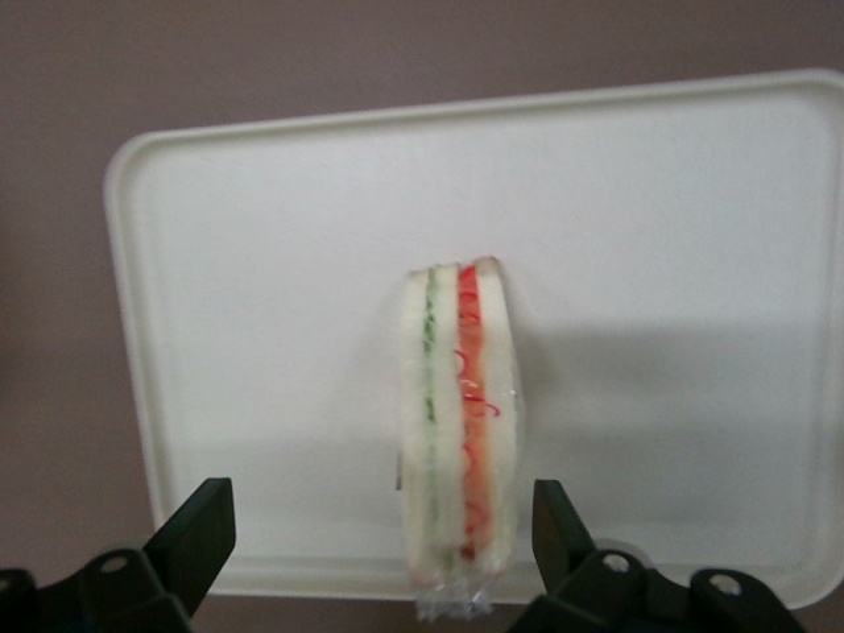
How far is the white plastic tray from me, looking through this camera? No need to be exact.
The white plastic tray has a depth from the camera of 26 cm.
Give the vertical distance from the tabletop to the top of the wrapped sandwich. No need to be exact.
Measured up from the tabletop, the highest point of the wrapped sandwich is at 10 cm.
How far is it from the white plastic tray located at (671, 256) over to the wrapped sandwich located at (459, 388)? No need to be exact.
Going straight from the white plastic tray located at (671, 256) to the wrapped sandwich located at (459, 388) covers 13 cm.
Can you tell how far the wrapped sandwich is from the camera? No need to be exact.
The camera is separated from the wrapped sandwich by 21 cm.
